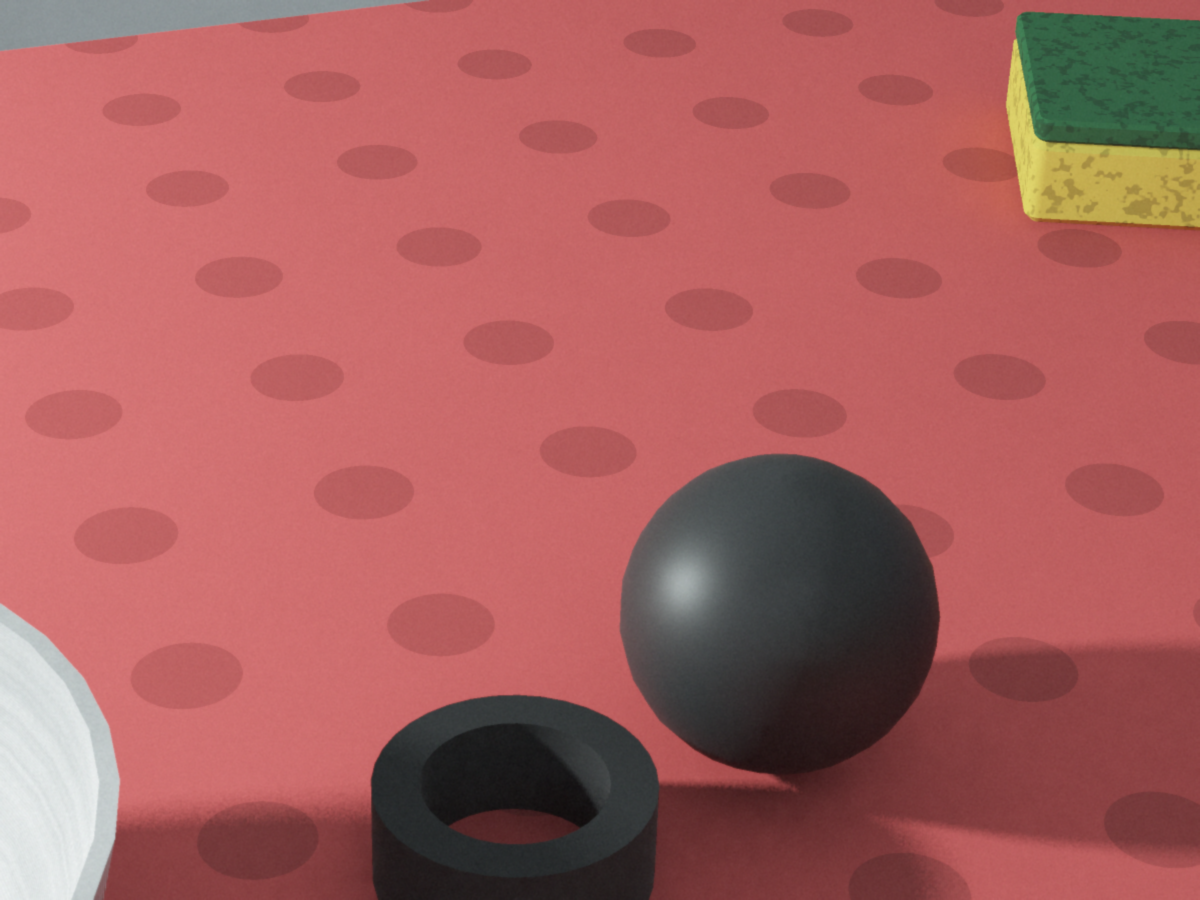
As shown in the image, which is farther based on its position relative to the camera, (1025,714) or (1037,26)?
(1037,26)

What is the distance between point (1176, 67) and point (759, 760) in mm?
299

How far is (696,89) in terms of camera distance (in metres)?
0.73

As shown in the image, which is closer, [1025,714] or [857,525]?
[857,525]

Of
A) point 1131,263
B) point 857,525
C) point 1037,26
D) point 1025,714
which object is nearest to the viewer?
point 857,525

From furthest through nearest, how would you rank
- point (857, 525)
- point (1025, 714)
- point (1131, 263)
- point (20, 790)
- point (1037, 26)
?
point (1037, 26)
point (1131, 263)
point (1025, 714)
point (857, 525)
point (20, 790)

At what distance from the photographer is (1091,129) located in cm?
65.4

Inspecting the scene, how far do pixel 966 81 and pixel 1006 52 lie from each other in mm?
26

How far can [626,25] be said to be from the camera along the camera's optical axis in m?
0.77

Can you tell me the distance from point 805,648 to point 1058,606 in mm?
100

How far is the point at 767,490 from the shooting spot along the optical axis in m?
0.45

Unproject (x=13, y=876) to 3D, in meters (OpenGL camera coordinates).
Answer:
(-0.092, -0.067, -0.413)

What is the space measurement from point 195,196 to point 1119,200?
0.23m

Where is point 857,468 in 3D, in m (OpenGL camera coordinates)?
(0.055, -0.004, -0.567)

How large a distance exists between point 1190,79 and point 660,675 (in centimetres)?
29.6

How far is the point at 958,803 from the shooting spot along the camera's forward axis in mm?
472

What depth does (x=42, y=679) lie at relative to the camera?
1.356 feet

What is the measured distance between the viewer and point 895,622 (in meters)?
0.45

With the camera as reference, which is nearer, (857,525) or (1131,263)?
(857,525)

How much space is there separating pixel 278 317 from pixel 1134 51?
0.24 meters

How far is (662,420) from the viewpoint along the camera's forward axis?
581 millimetres

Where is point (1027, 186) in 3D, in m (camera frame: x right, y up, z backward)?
(0.108, 0.066, -0.666)

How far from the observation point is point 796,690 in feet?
1.46
